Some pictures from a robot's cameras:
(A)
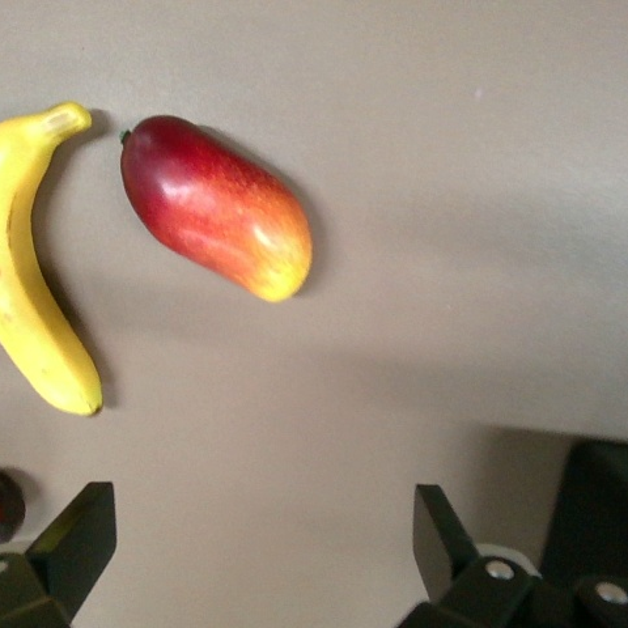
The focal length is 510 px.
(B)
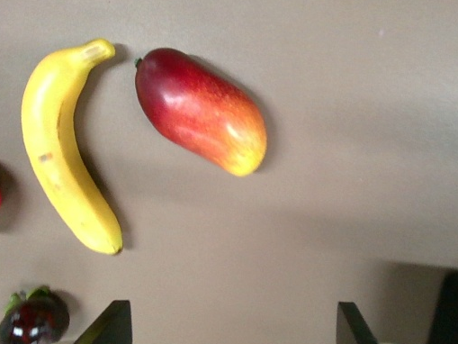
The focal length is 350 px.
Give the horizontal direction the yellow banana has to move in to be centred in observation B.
Right.
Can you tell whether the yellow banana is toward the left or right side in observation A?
Left.
